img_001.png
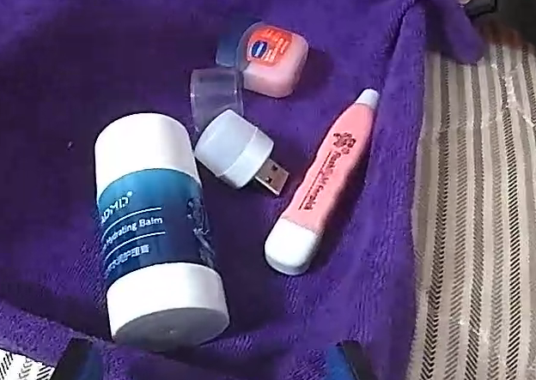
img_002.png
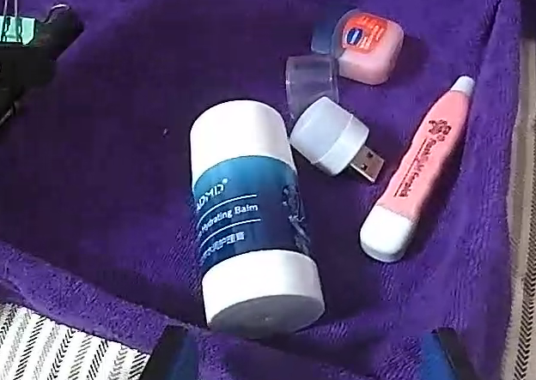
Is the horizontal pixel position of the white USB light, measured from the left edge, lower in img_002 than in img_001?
no

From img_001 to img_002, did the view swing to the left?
yes

